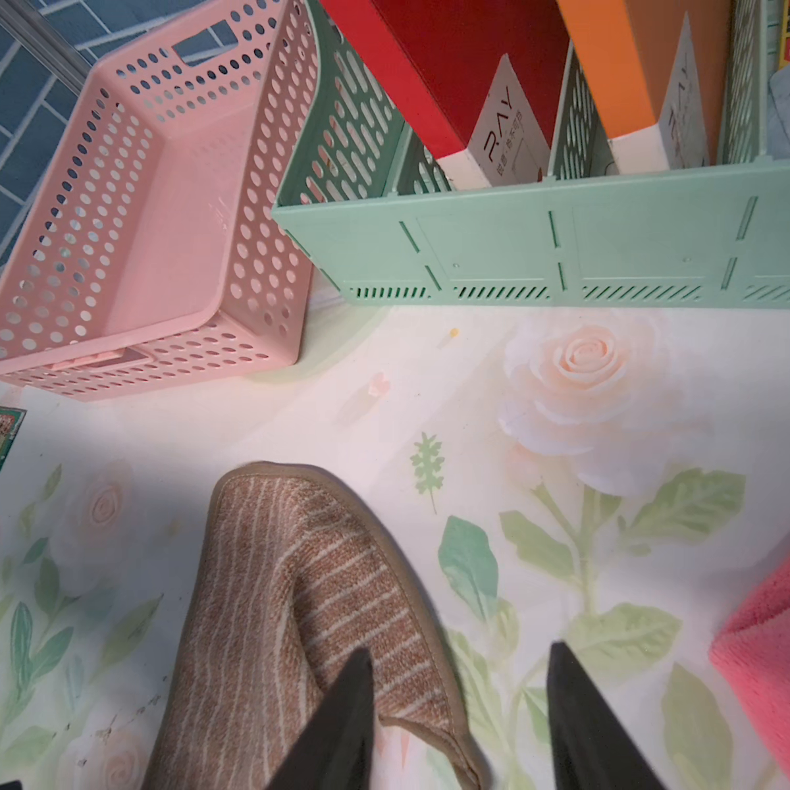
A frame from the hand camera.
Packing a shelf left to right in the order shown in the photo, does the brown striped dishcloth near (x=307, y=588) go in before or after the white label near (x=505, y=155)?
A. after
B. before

B.

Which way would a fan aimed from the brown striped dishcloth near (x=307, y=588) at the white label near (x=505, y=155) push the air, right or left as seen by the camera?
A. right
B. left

A.

